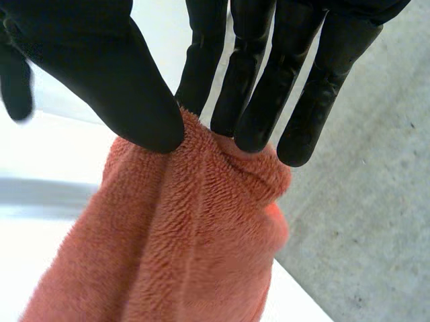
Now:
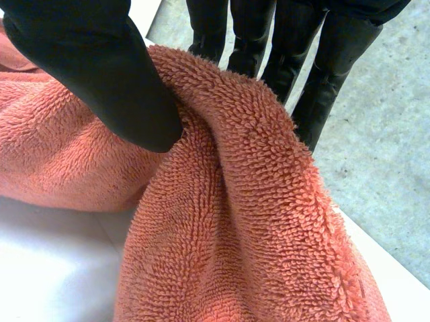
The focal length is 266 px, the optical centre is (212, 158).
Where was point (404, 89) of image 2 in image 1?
[413, 214]
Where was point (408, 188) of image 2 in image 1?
out of view
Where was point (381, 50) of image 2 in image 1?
[383, 172]
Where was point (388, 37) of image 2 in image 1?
[388, 160]
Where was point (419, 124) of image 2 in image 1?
out of view
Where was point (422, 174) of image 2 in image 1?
out of view
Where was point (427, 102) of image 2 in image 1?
out of view
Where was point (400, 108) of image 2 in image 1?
[412, 234]
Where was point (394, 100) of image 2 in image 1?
[405, 225]
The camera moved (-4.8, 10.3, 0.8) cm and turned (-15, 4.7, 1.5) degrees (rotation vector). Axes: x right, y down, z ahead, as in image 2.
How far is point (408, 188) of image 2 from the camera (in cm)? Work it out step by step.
In image 1: out of view, so can't triangulate
Depth ≈ 55.0 cm
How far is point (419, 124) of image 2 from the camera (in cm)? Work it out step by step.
In image 1: out of view, so can't triangulate
Depth ≈ 53.0 cm
